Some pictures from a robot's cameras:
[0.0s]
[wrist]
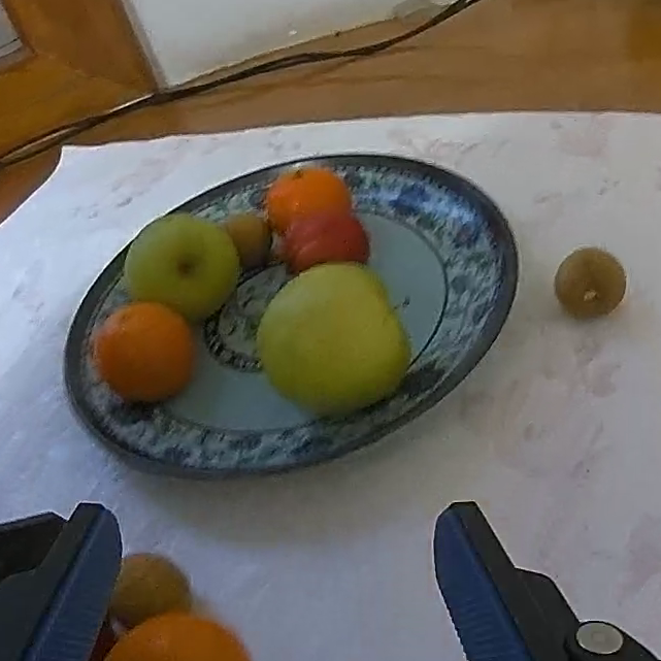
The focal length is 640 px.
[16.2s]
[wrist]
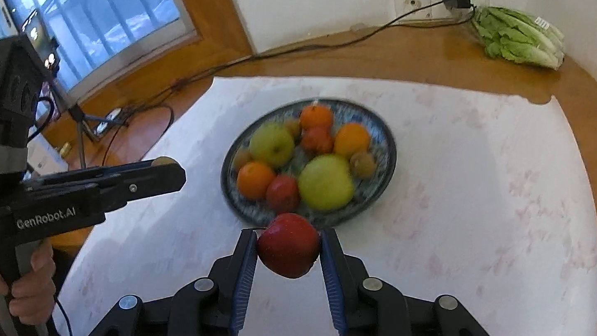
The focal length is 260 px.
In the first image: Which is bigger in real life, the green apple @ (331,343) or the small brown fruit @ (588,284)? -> the green apple
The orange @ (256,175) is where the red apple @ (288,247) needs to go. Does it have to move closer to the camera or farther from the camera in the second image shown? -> farther
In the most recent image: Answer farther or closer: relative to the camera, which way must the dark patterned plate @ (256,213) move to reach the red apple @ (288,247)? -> closer
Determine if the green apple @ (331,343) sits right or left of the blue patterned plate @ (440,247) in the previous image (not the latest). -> left
